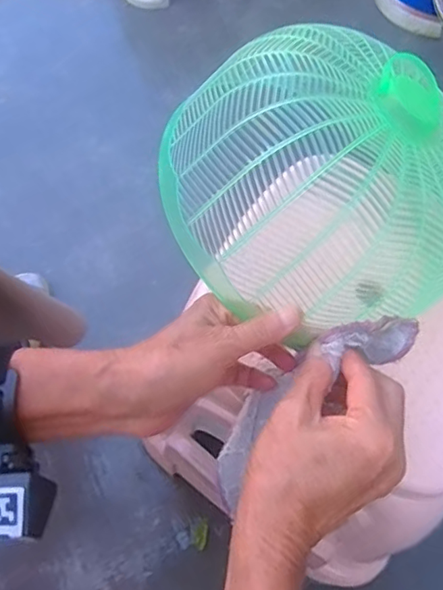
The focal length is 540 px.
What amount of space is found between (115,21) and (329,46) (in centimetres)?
92.0

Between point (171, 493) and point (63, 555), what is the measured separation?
13.9cm

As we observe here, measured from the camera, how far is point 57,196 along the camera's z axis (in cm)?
86.7

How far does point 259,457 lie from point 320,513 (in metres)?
0.039

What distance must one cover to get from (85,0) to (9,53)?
236mm

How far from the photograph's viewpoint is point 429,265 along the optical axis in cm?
31.5

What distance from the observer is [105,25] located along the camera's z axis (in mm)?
1076

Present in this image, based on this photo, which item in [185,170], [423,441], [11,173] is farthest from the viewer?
[11,173]

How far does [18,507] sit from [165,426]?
8.4 centimetres

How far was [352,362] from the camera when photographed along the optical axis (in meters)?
0.321

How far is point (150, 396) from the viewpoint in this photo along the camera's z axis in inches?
11.87

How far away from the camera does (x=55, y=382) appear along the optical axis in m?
0.298

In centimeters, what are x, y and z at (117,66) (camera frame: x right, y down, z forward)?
(-21.4, -46.9, 104.3)

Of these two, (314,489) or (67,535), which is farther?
(67,535)

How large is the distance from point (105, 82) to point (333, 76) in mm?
807

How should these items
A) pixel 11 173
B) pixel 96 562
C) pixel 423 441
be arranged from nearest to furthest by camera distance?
pixel 423 441 → pixel 96 562 → pixel 11 173

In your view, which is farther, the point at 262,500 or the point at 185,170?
the point at 185,170

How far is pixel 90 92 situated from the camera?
0.982 meters

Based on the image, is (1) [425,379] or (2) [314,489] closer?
(2) [314,489]

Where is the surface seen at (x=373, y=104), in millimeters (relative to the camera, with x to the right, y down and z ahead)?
(94, -118, 315)

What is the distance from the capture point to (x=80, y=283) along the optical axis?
2.718 ft

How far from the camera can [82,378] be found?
300 mm

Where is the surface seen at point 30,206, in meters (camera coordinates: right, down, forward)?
(-0.307, -0.144, 0.855)
